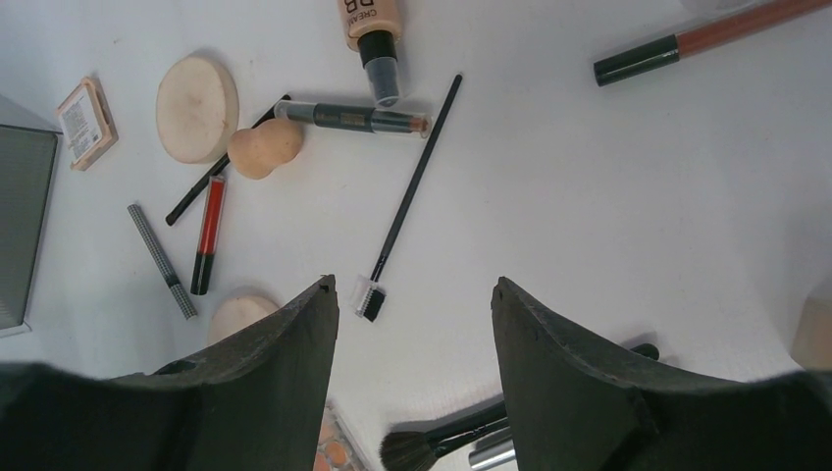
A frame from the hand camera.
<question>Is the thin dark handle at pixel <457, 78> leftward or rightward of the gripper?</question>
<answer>right</answer>
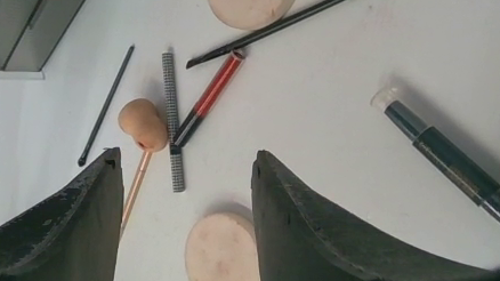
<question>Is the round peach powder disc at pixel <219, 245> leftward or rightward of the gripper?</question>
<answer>right</answer>
